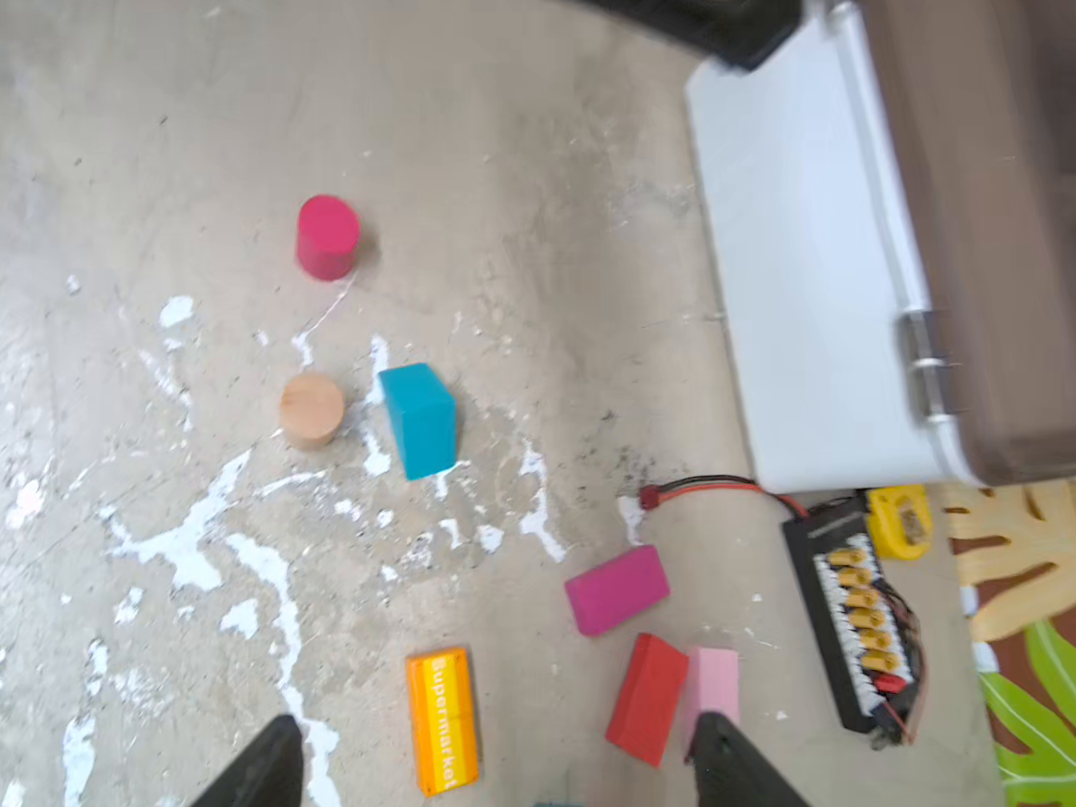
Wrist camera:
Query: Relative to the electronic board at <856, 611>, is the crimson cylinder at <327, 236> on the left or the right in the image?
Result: left
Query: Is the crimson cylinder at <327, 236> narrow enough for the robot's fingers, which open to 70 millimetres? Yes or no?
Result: Yes.
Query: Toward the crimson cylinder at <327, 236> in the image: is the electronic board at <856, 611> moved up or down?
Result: up
